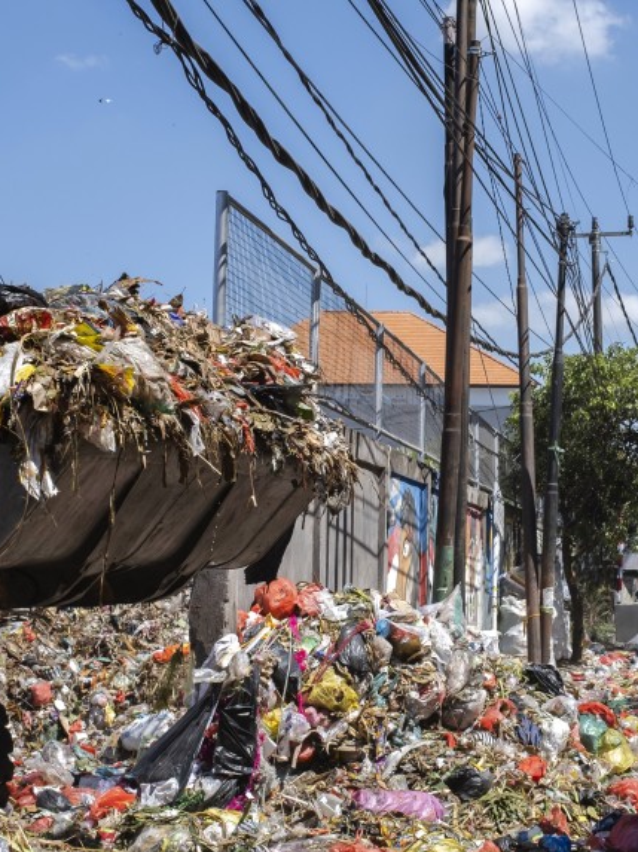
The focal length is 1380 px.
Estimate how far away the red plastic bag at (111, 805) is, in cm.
796.1
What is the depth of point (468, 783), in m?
8.914
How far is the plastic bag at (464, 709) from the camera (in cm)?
988.3
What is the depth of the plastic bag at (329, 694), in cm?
921.1
